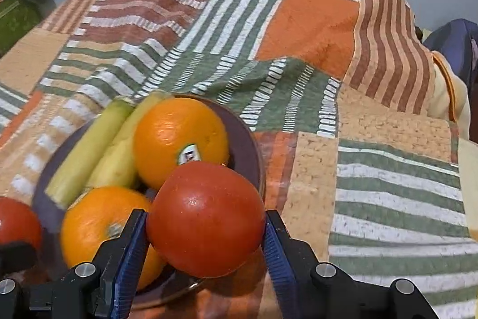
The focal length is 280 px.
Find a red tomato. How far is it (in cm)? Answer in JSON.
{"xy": [206, 216], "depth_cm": 9.3}
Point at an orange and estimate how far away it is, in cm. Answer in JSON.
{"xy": [179, 130], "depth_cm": 16.5}
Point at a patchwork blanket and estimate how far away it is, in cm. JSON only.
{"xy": [304, 42], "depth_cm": 28.6}
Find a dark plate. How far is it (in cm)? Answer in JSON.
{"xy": [171, 285], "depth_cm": 14.8}
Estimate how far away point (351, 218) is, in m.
0.160
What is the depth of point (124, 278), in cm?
7.7
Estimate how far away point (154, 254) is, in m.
0.140
